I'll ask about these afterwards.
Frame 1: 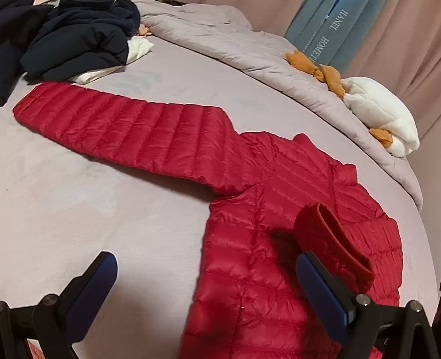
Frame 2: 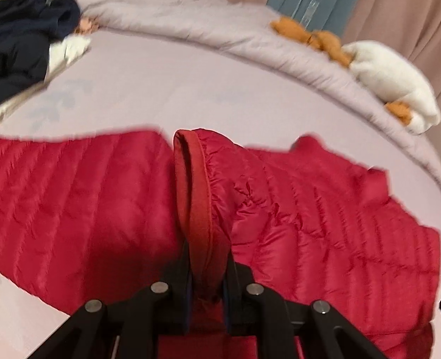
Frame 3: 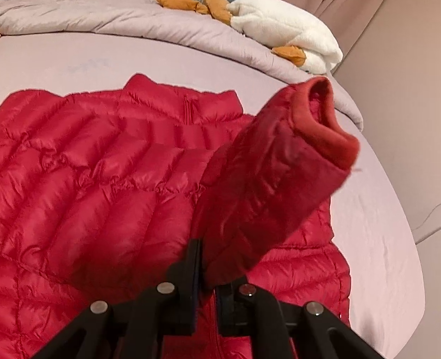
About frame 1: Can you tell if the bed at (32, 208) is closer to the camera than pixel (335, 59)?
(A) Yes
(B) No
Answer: A
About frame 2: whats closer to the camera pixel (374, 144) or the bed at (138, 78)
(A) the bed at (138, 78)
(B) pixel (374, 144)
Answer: A
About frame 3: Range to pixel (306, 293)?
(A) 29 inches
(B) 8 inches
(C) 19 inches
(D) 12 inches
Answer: B
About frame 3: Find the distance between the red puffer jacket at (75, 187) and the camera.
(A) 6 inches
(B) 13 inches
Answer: A
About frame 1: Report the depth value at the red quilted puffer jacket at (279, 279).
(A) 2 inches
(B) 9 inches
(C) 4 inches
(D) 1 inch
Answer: B
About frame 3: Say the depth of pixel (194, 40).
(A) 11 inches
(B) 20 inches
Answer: B
